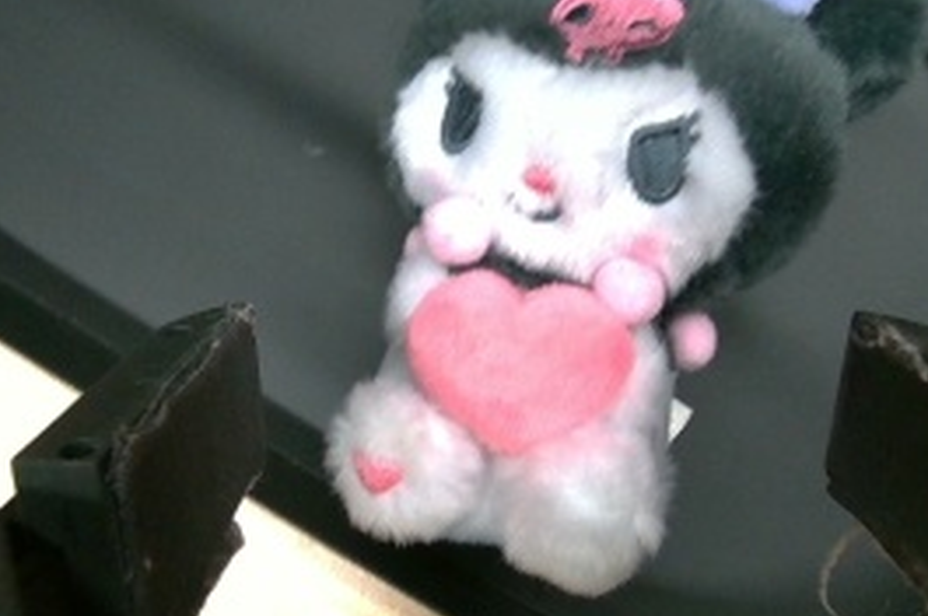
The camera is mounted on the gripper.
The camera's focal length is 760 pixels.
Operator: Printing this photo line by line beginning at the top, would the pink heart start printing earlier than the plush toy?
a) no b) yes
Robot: a)
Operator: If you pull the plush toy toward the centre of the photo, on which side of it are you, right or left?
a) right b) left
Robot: b)
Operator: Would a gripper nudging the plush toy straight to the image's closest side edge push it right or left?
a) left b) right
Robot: b)
